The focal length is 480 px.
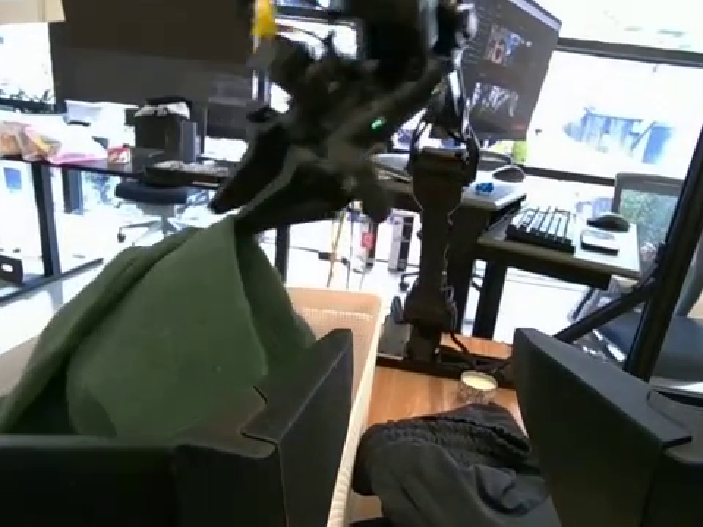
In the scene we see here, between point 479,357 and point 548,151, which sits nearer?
point 479,357

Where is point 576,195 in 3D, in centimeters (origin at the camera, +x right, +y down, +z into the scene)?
(161.6, -48.8, 330.3)

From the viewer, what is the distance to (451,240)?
108.0cm

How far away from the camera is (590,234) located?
1161 mm

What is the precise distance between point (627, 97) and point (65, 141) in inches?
131.09

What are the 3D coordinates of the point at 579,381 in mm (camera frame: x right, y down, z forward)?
(36, 18, 72)

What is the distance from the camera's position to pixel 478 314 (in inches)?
47.67

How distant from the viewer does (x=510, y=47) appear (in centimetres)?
118.5

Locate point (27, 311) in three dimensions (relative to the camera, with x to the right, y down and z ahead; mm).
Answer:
(-1596, 236, 2412)

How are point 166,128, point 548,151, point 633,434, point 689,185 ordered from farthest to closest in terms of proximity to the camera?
1. point 548,151
2. point 166,128
3. point 689,185
4. point 633,434

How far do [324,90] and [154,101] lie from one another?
349.2 centimetres

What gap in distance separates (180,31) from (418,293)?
10.412ft

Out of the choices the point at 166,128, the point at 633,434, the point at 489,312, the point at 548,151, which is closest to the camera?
the point at 633,434

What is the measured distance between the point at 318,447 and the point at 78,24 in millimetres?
4058

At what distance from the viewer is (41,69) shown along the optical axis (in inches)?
133.00

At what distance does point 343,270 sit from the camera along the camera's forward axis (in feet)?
10.79

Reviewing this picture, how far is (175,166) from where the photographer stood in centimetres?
216.4

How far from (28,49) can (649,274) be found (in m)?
4.02

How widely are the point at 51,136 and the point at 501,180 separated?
194.7 cm

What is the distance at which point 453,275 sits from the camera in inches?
43.25

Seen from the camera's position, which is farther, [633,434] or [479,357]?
[479,357]

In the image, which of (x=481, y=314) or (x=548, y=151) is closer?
(x=481, y=314)

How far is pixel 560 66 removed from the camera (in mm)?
3099
